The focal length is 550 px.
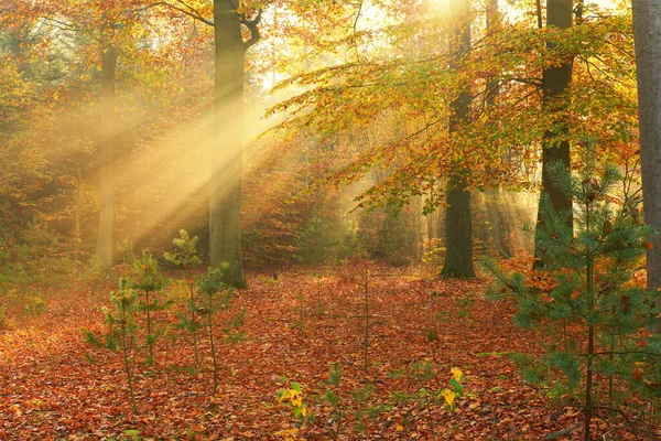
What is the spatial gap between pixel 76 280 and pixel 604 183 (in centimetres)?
1326

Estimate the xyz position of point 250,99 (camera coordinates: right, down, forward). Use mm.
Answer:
(-4492, -6784, 30703)

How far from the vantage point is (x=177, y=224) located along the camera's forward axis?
1905 cm

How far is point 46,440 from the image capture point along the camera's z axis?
483 centimetres

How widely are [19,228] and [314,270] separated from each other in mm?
10288

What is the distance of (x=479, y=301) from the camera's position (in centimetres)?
1016

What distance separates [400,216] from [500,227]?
233 inches

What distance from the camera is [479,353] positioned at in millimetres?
6992

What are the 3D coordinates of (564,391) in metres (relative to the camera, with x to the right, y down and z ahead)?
(1.58, 1.15, 3.67)

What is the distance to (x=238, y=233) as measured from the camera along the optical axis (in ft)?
38.6

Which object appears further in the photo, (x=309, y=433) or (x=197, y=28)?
(x=197, y=28)

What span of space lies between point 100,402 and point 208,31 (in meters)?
12.5

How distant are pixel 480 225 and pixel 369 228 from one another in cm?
464

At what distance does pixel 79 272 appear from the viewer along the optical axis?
15.6 metres

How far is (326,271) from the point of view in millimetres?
18188

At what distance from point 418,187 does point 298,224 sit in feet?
40.1

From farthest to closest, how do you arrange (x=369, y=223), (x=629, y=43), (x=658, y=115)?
(x=369, y=223)
(x=629, y=43)
(x=658, y=115)

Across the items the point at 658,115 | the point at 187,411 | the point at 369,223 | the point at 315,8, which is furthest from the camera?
the point at 369,223

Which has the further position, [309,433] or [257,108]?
[257,108]

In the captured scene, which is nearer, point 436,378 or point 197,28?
point 436,378

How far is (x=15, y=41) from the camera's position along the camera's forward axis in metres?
27.3

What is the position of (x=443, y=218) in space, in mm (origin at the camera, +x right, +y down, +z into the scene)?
(4476, -66, 21641)

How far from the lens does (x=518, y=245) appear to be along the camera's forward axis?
85.4ft
